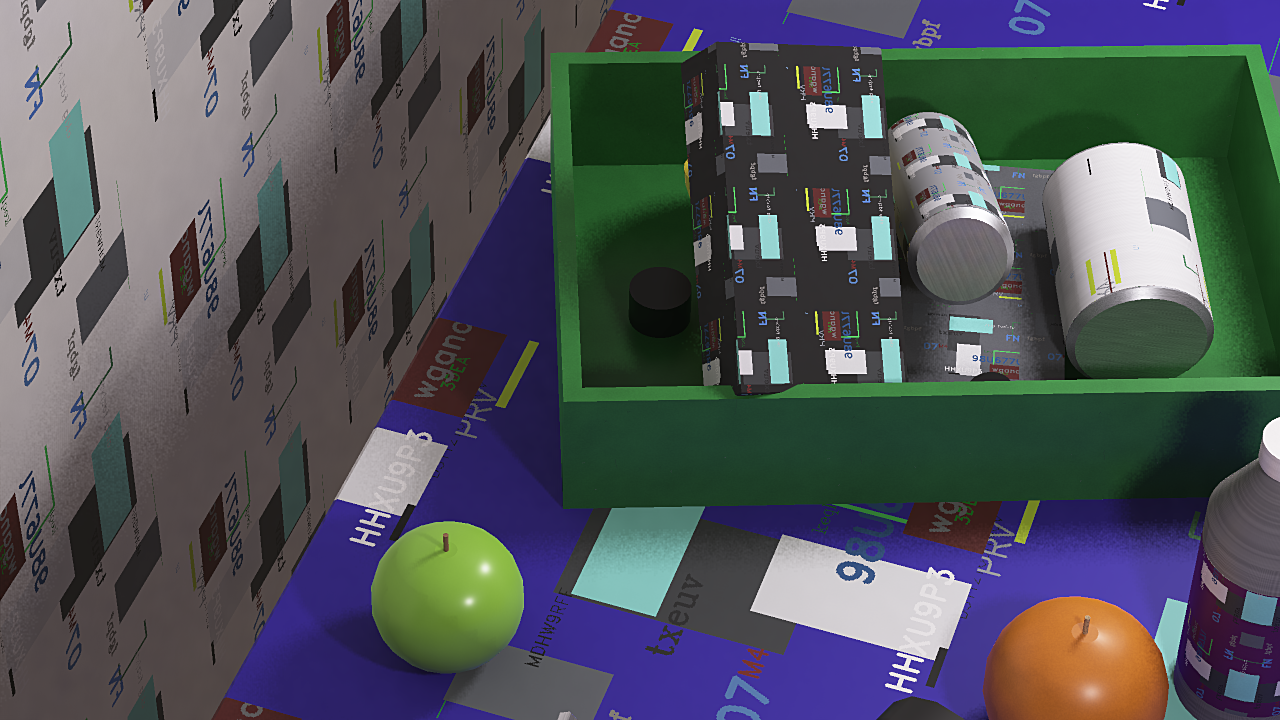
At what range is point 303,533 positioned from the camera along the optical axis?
244.5 centimetres

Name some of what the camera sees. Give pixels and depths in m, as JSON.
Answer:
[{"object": "can", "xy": [946, 211], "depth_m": 1.653}]

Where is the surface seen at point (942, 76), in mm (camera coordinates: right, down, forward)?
(162, -151, 1806)

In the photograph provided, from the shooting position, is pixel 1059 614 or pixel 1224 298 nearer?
pixel 1059 614

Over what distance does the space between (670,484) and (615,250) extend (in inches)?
7.26

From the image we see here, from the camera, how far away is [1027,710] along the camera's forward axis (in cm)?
150.6

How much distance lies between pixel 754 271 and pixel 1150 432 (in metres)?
0.209

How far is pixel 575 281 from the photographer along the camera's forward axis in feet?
5.478

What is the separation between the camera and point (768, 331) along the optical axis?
1620mm

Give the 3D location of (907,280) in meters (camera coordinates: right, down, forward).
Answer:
(0.138, -0.041, 1.748)

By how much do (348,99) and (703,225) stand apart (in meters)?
0.703

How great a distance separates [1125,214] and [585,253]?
289mm

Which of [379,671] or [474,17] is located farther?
[474,17]

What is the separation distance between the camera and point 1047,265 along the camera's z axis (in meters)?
1.758

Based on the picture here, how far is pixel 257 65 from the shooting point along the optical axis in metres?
2.118

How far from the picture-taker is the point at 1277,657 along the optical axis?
5.014 ft

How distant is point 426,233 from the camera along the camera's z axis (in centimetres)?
255.6

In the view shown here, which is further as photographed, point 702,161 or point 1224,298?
point 1224,298
